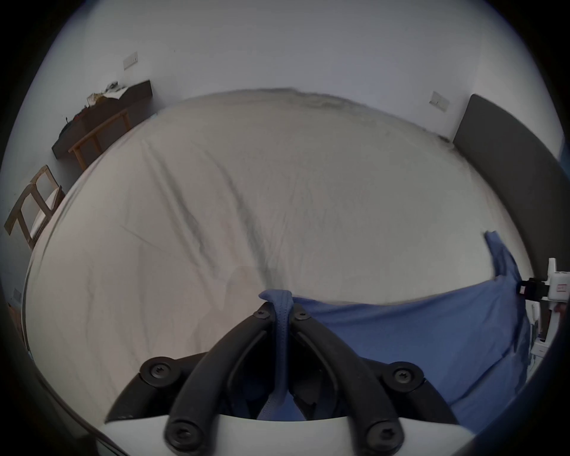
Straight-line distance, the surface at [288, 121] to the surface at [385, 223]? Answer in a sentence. As the crow flies, the surface at [288, 121] to the surface at [385, 223] is 38.9 cm.
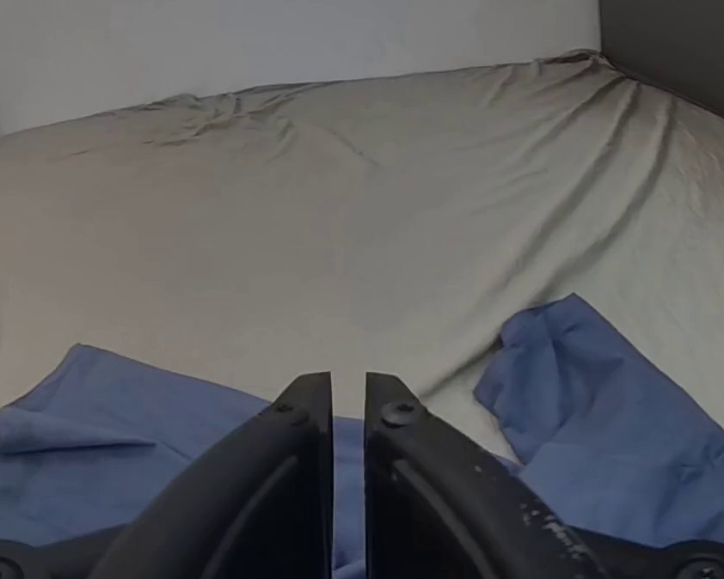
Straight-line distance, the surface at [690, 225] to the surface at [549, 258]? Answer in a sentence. As the crow flies, the surface at [690, 225] to the surface at [549, 258] is 19.6 cm.
